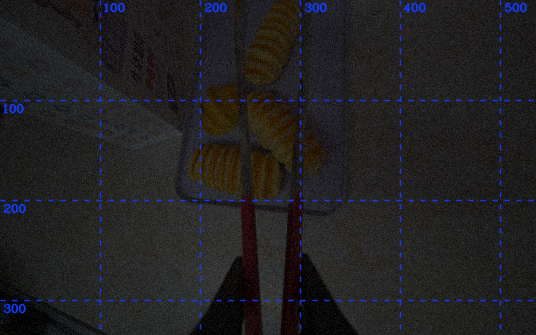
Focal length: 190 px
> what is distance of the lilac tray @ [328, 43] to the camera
314 millimeters
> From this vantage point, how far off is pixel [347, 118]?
287 millimeters
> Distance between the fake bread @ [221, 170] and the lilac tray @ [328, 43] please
263 millimeters
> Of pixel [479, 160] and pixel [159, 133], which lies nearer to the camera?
Pixel [479, 160]
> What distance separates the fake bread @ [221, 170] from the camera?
265 millimeters
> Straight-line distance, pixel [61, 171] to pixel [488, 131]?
730 millimeters
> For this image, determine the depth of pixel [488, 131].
248 millimeters
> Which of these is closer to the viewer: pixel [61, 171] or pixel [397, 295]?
Pixel [397, 295]
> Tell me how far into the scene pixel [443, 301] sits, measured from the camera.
223 millimeters
